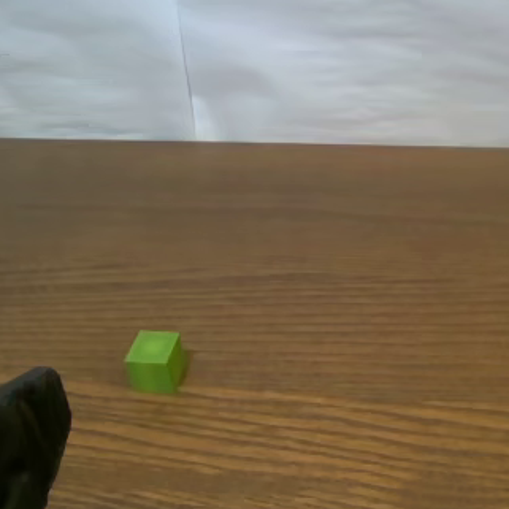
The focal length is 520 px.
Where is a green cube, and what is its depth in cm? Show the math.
Pixel: (156, 359)
Edge pixels: (126, 362), (186, 362)
Apparent size = 186 - 126 = 60 px
Real size ~ 3.6 cm
Distance = focal length * real size / apparent size = 520 * 3.6 / 60 = 31.2 cm
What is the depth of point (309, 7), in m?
0.551
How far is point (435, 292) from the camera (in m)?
0.393
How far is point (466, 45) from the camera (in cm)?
55.4
